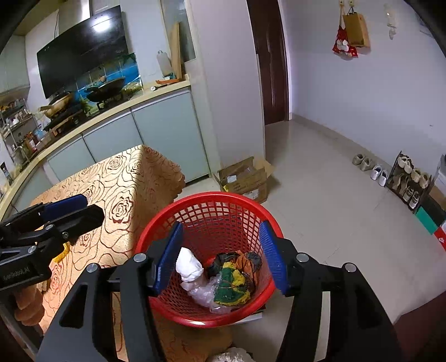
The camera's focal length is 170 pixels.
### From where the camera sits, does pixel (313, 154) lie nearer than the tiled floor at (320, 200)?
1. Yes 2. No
2.

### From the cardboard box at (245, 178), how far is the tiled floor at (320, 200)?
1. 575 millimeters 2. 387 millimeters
1.

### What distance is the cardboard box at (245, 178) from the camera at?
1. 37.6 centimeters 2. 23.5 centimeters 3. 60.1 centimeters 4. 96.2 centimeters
4.

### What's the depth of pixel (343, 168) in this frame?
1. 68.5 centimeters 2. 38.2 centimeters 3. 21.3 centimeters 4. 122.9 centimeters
4.

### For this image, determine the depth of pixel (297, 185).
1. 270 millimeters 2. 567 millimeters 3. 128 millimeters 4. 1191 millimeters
4.

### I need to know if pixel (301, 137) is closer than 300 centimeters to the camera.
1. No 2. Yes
2.

